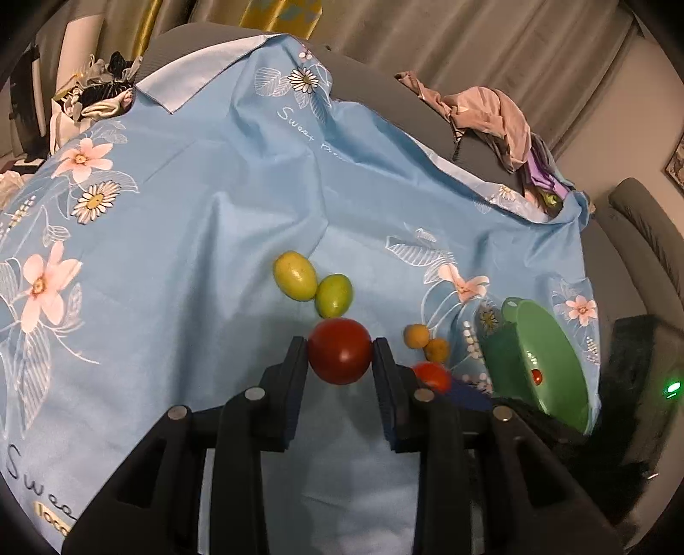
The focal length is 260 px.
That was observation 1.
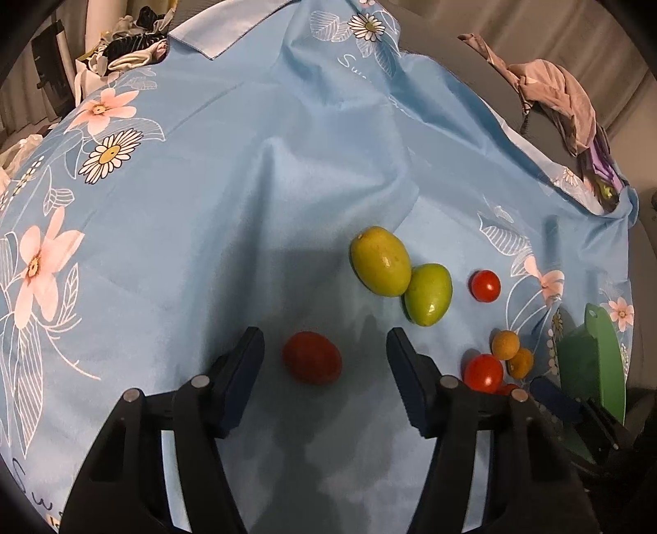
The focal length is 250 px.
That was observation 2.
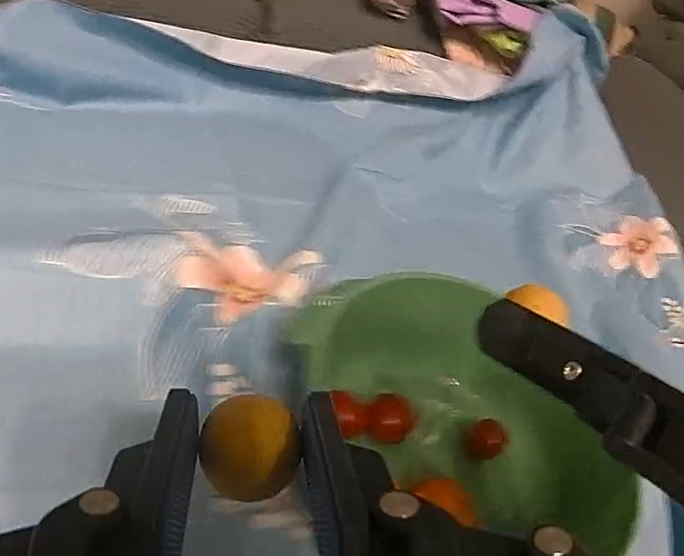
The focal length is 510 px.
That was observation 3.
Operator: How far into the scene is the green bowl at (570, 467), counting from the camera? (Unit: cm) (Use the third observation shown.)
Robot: ~28.9 centimeters.
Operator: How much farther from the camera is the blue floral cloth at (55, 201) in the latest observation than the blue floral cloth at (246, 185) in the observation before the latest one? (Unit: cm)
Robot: 20.0 centimeters.
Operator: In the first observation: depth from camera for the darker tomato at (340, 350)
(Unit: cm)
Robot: ~11.2 centimeters.
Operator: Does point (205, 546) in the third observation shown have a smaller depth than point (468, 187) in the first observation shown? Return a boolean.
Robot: True
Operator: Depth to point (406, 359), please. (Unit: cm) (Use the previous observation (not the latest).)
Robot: ~9.0 centimeters.
